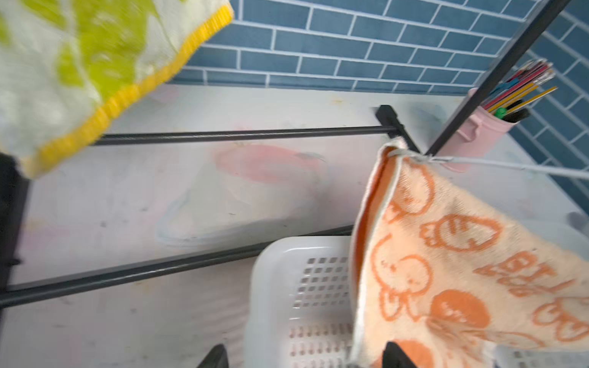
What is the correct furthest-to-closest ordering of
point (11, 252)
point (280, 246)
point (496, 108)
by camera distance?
1. point (496, 108)
2. point (11, 252)
3. point (280, 246)

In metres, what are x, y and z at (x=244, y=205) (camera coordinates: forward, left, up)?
(0.343, 0.067, -0.029)

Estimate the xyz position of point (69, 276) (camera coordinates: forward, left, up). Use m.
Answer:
(0.255, 0.219, -0.085)

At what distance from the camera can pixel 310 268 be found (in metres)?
0.228

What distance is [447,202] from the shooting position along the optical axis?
0.580 feet

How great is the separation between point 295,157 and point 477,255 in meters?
0.282

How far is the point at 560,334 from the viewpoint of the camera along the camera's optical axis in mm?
187

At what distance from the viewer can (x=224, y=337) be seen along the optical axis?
0.809 ft

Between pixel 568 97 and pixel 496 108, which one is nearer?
pixel 496 108

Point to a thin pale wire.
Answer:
(541,170)

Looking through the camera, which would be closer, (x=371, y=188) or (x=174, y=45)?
(x=371, y=188)

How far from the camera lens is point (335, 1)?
0.475m

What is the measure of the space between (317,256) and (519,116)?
428mm

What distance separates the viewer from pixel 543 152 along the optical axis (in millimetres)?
624

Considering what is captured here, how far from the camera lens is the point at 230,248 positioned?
0.999ft

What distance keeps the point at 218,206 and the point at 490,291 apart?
29.8 centimetres

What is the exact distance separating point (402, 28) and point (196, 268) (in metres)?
0.583

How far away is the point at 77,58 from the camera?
0.161 m
